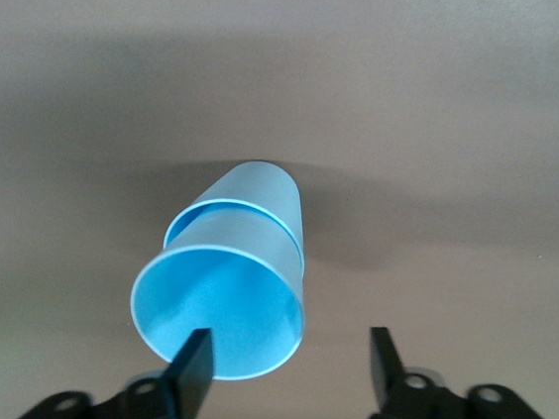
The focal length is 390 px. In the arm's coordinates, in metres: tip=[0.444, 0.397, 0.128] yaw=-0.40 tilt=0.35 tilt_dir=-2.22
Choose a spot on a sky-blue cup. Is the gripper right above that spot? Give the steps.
Sky-blue cup: pixel (226, 273)
Where the gripper would land: (295, 325)
Offset right in the picture: about -0.049 m
Offset up in the picture: about -0.017 m, after correcting for the viewing angle (in raw pixels, the point is above the landing spot)
Picture right, in the arm's axes = (cos(yaw), sin(yaw)) = (cos(-0.40), sin(-0.40)) = (0.921, -0.389)
Picture up, in the arm's axes = (-sin(yaw), cos(yaw)) = (0.389, 0.921)
Move = offset right * picture right + offset up * picture up = -0.049 * (0.921, -0.389) + (-0.017) * (0.389, 0.921) = (-0.052, 0.003) m
New position = tip + move = (0.444, 0.397) + (-0.052, 0.003) = (0.392, 0.400) m
Distance to move = sqrt((-0.052)^2 + 0.003^2) = 0.052 m
Lined up (within 0.02 m)? 0.052 >= 0.02, so no
